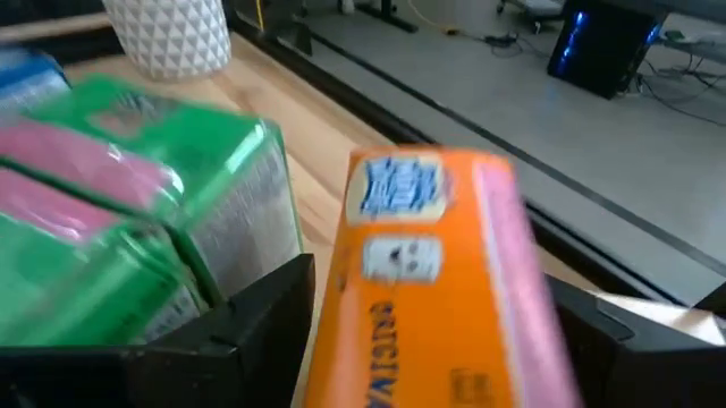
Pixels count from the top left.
Is the orange box at (x=448, y=285) at a shallower depth than the spot at pixel (x=564, y=130)? Answer yes or no. yes
Give the depth of the spot at pixel (x=47, y=249) relative to the camera. [cm] 6.8 cm
How far back from the lens is the spot at pixel (x=480, y=282)? [cm] 6.6 cm
Looking at this photo, what's the depth of the spot at pixel (x=346, y=218)? [cm] 7.9 cm
What is the direct line distance between the orange box at (x=448, y=285) and the spot at pixel (x=564, y=130)? [cm] 226.6 cm
